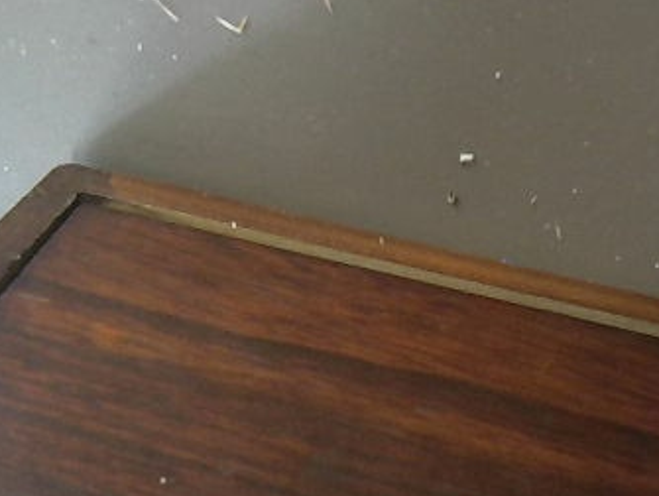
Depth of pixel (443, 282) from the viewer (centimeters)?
I'd say 24.1 cm.
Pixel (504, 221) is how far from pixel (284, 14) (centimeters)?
About 7.7 cm, straight-line.
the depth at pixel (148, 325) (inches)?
Maybe 8.6 in.
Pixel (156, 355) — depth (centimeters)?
The depth is 21.2 cm.
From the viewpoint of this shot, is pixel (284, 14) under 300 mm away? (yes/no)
Yes.
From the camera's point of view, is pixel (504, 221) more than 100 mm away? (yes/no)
Yes.
